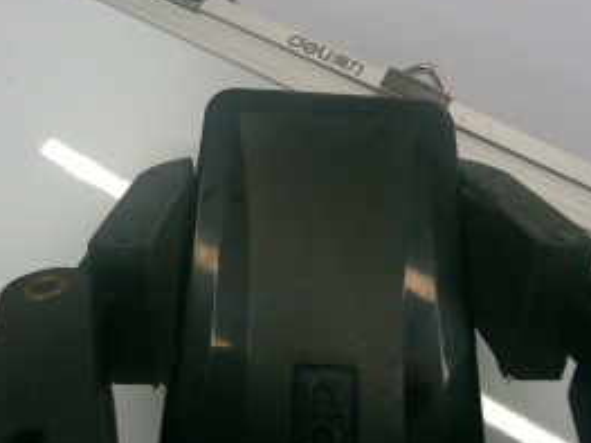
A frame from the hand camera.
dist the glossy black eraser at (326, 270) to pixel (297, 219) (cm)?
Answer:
Approx. 1.0 centimetres.
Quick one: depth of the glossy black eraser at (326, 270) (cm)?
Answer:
Approx. 7.8 centimetres.
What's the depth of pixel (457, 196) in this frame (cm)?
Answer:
Approx. 8.9 centimetres.
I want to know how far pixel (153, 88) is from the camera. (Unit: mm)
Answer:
Approx. 130 millimetres.
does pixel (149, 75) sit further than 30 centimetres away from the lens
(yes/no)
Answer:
No.
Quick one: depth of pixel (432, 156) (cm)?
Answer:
Approx. 8.9 centimetres.
